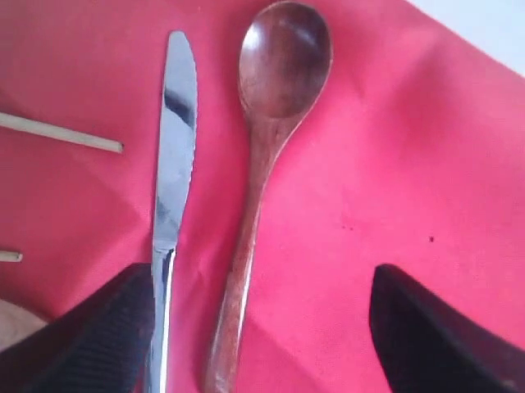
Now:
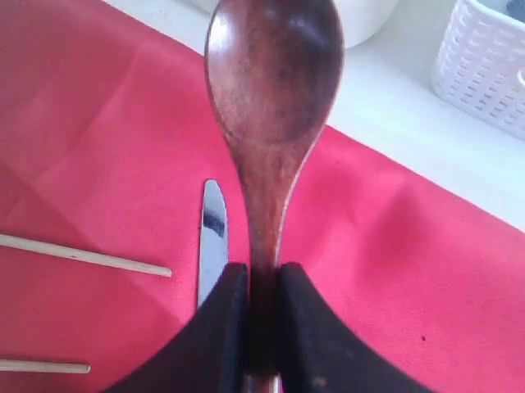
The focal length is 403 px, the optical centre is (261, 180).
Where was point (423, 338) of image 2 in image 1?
[432, 239]
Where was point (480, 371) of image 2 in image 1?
[496, 279]
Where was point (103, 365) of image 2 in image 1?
[39, 253]
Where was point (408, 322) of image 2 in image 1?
[415, 220]
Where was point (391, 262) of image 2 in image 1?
[404, 146]
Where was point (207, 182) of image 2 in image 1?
[173, 34]
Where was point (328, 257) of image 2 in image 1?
[324, 138]
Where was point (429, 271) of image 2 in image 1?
[451, 159]
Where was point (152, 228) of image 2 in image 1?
[98, 91]
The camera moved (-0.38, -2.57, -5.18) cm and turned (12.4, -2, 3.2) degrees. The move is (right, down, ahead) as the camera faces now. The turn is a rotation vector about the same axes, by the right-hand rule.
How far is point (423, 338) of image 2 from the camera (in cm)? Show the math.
Same point in image 1: (432, 239)
Lens distortion: small
With the camera's turn undone = (432, 239) rotated by (-12.4, 2, -3.2) degrees = (465, 323)
Shift in x = 465 - 423 = 42 px
Pixels from centre = 465 - 261 = 204 px
Depth = (focal length · move right - pixels from centre · move ahead) / shift = (403 · (-0.38) - 204 · (-5.18)) / 42 = (-153.14 - (-1056.72)) / 42 = 903.58 / 42 = 21.5 cm
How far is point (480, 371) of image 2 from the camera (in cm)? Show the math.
Same point in image 1: (496, 279)
Lens distortion: small
With the camera's turn undone = (496, 279) rotated by (-12.4, 2, -3.2) degrees = (543, 366)
Shift in x = 543 - 480 = 63 px
Pixels from centre = 543 - 261 = 282 px
Depth = (focal length · move right - pixels from centre · move ahead) / shift = (403 · (-0.38) - 282 · (-5.18)) / 63 = (-153.14 - (-1460.76)) / 63 = 1307.62 / 63 = 20.8 cm
